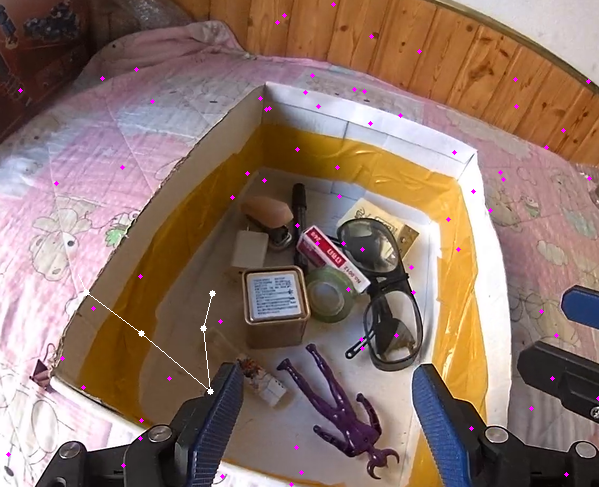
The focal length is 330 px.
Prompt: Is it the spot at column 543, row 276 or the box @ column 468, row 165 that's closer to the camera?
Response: The box @ column 468, row 165

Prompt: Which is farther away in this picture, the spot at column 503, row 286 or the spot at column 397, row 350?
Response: The spot at column 397, row 350

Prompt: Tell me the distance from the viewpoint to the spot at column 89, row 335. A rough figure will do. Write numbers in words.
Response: Six inches

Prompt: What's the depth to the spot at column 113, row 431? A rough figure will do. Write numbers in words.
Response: Eight inches

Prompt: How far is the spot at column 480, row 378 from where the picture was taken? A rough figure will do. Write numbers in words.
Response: Seven inches

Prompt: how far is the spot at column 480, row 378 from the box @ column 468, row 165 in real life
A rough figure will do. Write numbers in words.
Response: Eight inches

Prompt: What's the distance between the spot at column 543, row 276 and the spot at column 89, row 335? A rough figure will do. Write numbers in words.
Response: Nineteen inches

